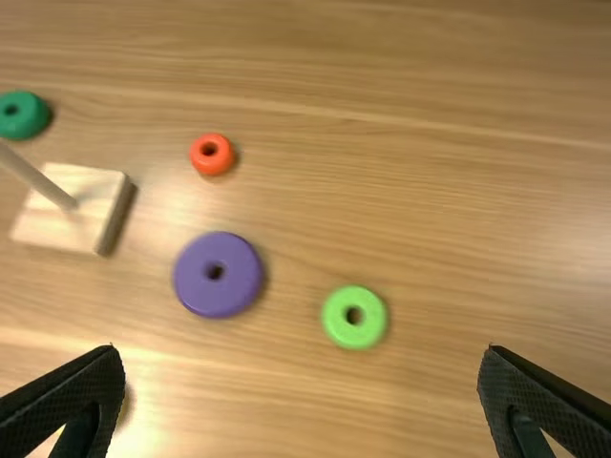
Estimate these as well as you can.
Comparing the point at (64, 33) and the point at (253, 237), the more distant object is the point at (64, 33).
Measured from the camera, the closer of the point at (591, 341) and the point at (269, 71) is the point at (591, 341).
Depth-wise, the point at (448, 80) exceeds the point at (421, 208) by 2.3 inches.
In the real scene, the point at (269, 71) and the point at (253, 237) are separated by 8.1 inches, point to point.
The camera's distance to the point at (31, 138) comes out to 15.7 inches.
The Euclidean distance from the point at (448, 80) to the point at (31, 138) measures 18.3 inches.
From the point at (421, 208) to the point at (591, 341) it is 7.1 inches.
